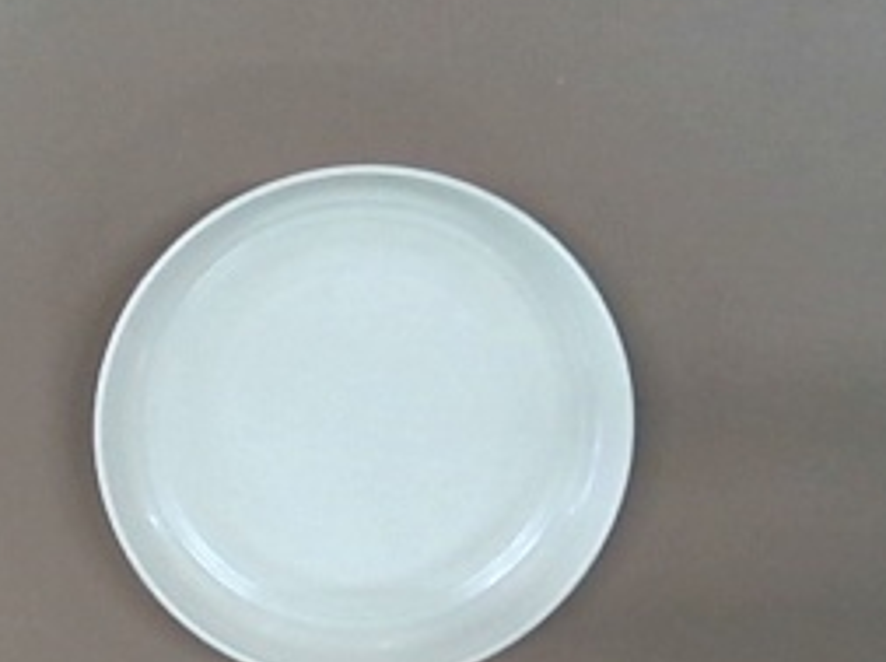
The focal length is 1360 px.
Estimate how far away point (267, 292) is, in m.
0.503
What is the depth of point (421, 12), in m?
0.479
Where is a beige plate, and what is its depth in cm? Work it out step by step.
Position in the image: (369, 429)
Opposite edges: (92, 429), (635, 429)
Span in the image = 635 - 92 = 543 px
Actual span ≈ 20.1 cm
Depth = focal length * actual span / span in the image = 1360 * 20.1 / 543 = 50.3 cm
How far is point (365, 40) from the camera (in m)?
0.482
